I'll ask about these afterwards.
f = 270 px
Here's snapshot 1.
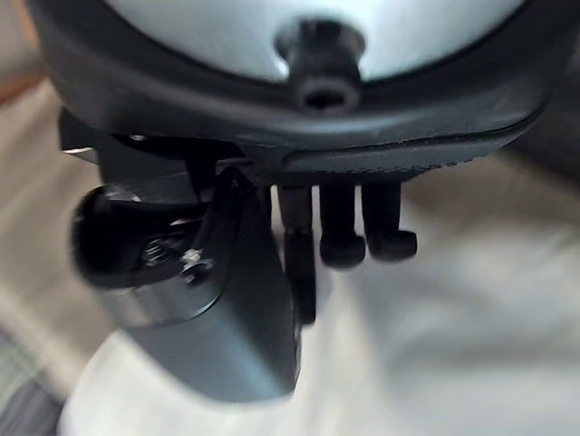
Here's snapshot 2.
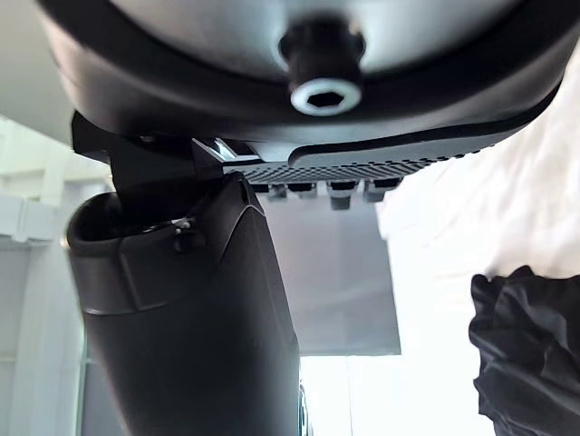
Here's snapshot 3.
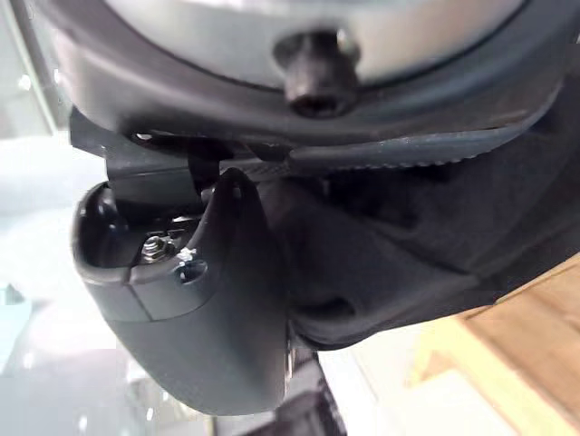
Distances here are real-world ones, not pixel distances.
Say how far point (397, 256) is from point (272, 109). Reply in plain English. The distance of point (397, 256) from point (272, 109) is about 7.4 centimetres.
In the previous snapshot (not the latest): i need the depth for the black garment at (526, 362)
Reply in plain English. The black garment at (526, 362) appears at a camera distance of 29.9 centimetres.
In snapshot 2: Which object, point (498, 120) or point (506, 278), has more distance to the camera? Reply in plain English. Of point (498, 120) and point (506, 278), the one farther from the camera is point (506, 278).
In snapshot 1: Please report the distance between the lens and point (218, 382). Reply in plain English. The distance from the camera to point (218, 382) is 8.1 centimetres.
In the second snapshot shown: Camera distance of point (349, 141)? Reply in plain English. The distance between the lens and point (349, 141) is 6.8 centimetres.
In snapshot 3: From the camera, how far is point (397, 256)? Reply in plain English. The range from the camera to point (397, 256) is 10.2 centimetres.
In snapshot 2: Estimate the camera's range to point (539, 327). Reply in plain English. Along the camera's viewing axis, point (539, 327) is 28.8 centimetres out.
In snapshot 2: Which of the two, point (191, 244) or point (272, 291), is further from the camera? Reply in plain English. From the camera's viewpoint, the farther of point (191, 244) and point (272, 291) is point (272, 291).
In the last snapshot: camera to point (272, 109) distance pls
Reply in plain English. From the lens, point (272, 109) is about 5.2 centimetres away.
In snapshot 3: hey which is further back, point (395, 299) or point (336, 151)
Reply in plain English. Checking point (395, 299) against point (336, 151), the farther from the camera turns out to be point (395, 299).
